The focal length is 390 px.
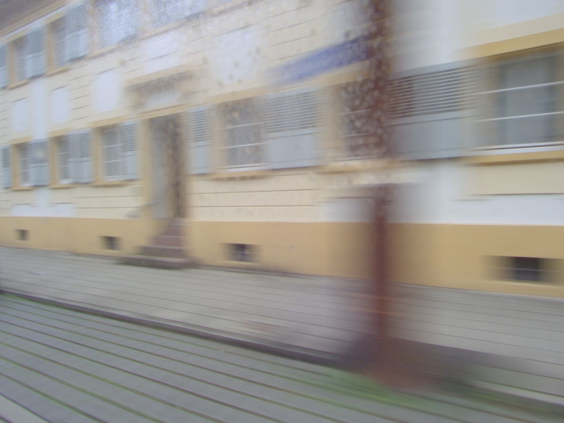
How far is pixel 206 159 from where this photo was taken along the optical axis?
26.2 ft

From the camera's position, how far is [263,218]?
24.3 ft

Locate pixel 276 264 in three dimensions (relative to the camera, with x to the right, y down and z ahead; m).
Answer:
(-0.11, 0.95, 7.25)

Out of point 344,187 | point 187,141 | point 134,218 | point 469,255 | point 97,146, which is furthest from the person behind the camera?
point 97,146

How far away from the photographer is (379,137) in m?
2.97

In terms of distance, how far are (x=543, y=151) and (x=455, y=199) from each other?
1.27m

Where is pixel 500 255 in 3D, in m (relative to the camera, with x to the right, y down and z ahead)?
(3.05, 0.60, 5.49)

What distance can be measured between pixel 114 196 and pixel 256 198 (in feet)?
14.3

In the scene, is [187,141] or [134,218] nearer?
[187,141]

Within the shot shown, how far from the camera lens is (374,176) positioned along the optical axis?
2.97 m

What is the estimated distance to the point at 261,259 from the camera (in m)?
7.40

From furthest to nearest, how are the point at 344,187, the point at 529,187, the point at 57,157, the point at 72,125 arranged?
1. the point at 57,157
2. the point at 72,125
3. the point at 344,187
4. the point at 529,187

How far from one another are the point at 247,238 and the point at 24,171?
9707 mm

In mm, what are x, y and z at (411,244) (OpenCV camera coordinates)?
(980, 243, 2978)

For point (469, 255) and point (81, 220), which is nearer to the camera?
point (469, 255)

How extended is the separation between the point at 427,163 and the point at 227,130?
4062mm

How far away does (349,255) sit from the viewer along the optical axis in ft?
21.9

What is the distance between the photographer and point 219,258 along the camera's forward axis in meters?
7.99

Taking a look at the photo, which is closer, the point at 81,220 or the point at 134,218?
the point at 134,218

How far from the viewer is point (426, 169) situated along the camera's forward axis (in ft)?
19.8

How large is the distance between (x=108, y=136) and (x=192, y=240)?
4289 millimetres

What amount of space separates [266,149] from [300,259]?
204cm

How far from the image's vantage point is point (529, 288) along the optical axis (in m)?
5.29
